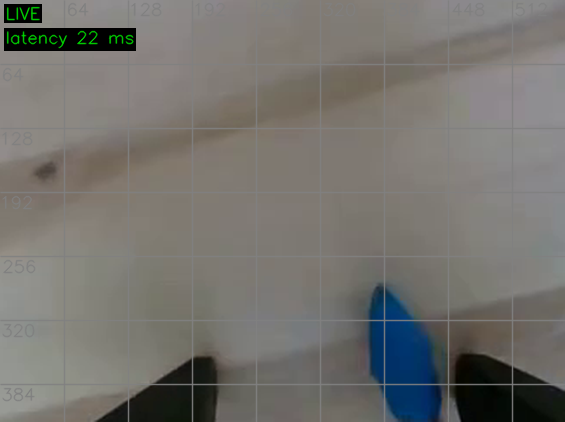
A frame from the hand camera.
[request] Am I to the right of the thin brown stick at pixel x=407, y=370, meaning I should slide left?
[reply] No
